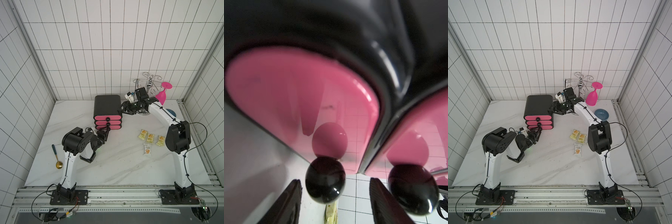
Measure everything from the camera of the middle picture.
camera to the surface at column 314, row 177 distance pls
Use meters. Around 0.08 meters
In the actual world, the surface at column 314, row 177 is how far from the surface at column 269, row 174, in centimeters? Around 3 centimeters
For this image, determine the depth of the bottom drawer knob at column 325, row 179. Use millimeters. Around 82 millimeters
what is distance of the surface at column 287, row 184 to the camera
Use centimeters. Around 10 centimeters
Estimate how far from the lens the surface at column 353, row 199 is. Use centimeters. Around 68 centimeters
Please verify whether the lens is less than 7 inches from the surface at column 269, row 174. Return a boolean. True
